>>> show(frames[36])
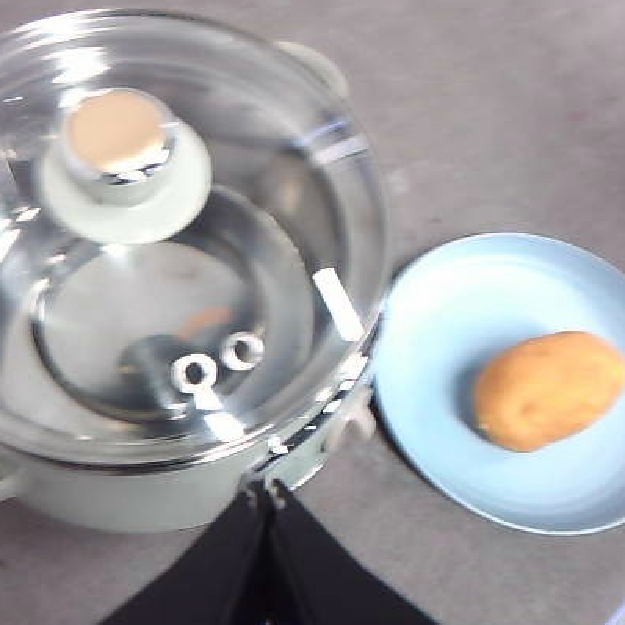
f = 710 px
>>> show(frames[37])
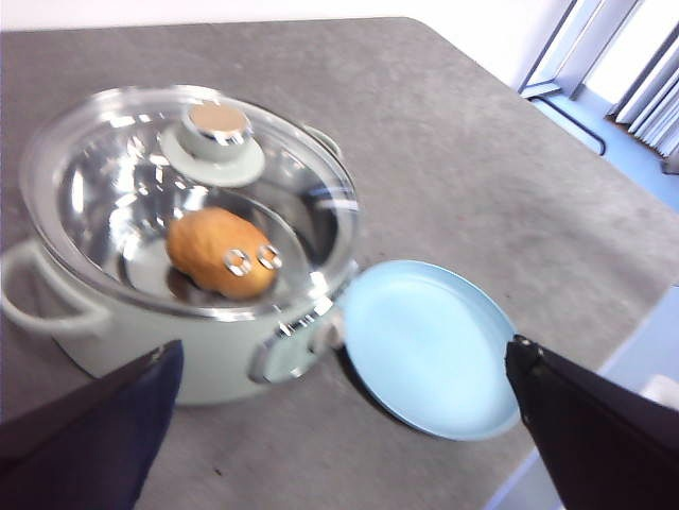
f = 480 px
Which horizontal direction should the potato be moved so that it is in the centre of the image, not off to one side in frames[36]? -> Left.
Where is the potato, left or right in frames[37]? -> Left.
